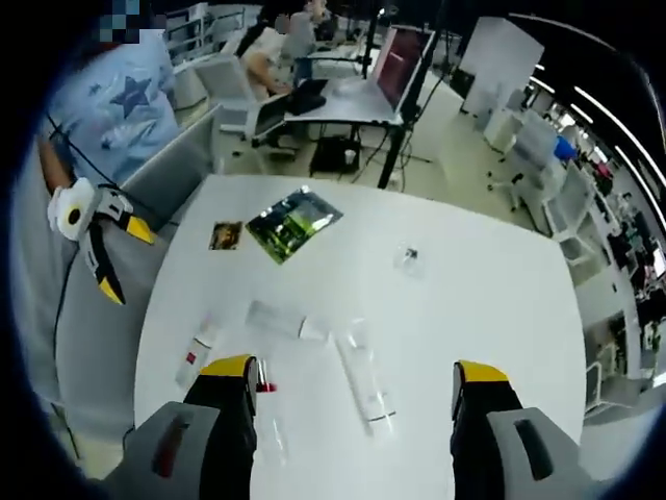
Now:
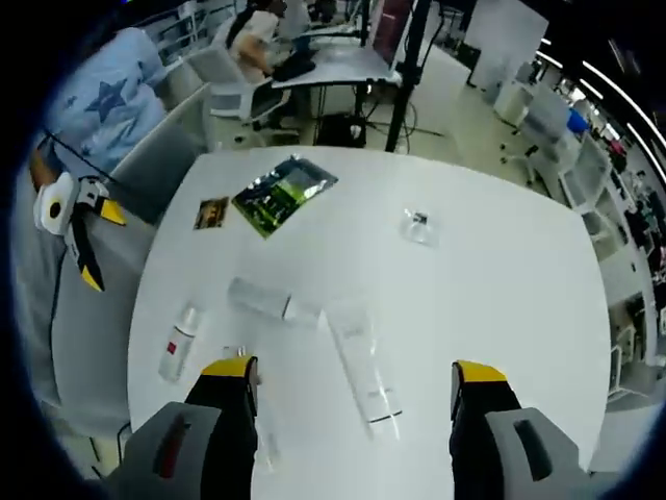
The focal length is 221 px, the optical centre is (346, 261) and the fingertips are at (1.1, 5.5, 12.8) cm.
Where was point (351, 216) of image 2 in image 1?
[354, 249]
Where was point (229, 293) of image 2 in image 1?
[249, 312]
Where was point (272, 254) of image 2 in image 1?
[285, 279]
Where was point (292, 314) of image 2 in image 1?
[307, 333]
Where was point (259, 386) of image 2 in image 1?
[273, 393]
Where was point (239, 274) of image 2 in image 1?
[256, 296]
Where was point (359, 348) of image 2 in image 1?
[360, 360]
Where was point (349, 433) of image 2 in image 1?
[350, 434]
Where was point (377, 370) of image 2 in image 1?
[374, 377]
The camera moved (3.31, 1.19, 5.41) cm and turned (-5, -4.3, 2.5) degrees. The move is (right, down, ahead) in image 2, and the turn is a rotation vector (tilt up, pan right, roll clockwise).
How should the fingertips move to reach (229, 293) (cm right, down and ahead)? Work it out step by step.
Match in image 1: (249, 312)
Lens distortion: too large to triangulate
Depth by eye ≈ 24.3 cm
Right of the camera ≈ -14.5 cm
Down from the camera ≈ 4.0 cm
From the fingertips = (right, down, depth) - fingertips = (-14.5, 4.0, 24.3) - (1.1, 5.5, 12.8) = (-15.6, -1.5, 11.5) cm
Between the fingers? no
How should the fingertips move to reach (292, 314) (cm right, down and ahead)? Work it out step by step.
Match in image 1: (307, 333)
Lens distortion: small
Without the rotation = (307, 333) rotated by (5, 4.3, -2.5) degrees = (327, 313)
Parallax in x = 327 - 292 = 35 px
Pixels from centre = 327 - 346 = -19 px
Depth = (focal length * move right - pixels from centre * move ahead) / parallax = (221 * 3.31 - (-19) * 5.41) / 35 = (731.51 - (-102.79)) / 35 = 834.3 / 35 = 23.8 cm
Right of the camera ≈ -6.1 cm
Down from the camera ≈ 6.0 cm
From the fingertips = (right, down, depth) - fingertips = (-6.1, 6.0, 23.8) - (1.1, 5.5, 12.8) = (-7.2, 0.5, 11.0) cm
Between the fingers? no
